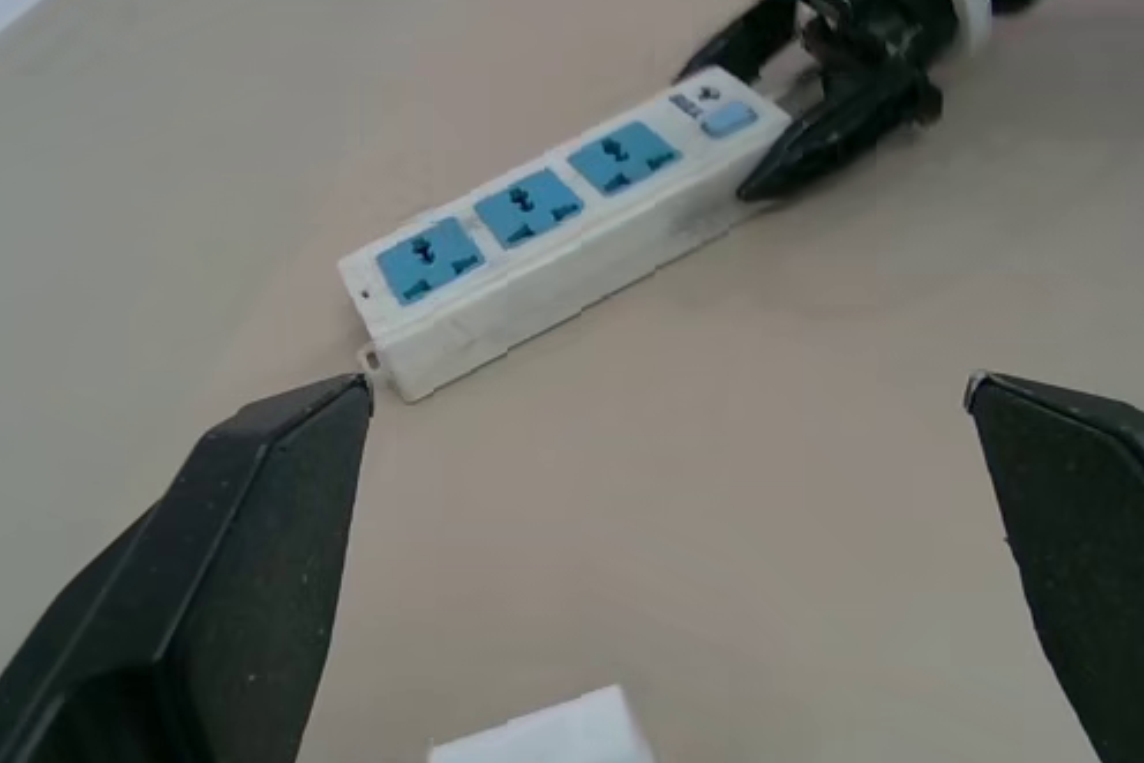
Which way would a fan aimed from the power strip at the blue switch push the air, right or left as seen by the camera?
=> right
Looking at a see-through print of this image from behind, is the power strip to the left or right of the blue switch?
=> right
